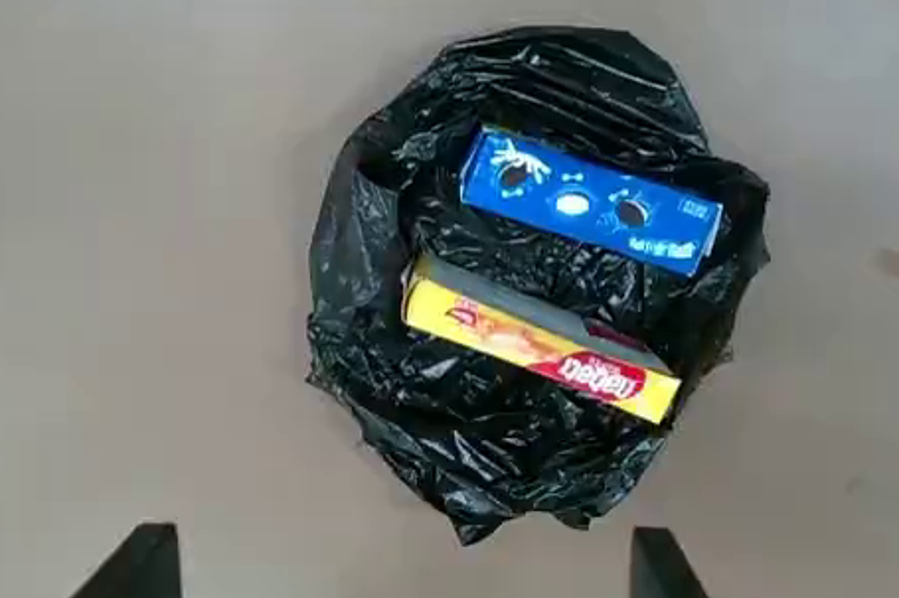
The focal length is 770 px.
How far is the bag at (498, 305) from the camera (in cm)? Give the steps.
Physical size ≈ 33.5 cm
Edge pixels: (362, 431), (701, 119)
Size in pixels = √((701 − 362)² + (431 − 119)²) = 461 px
Distance = focal length × physical size ÷ size in pixels = 770 × 33.5 ÷ 461 = 56.0 cm
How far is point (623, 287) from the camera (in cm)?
60.0
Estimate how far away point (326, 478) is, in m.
0.66
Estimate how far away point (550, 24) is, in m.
0.54
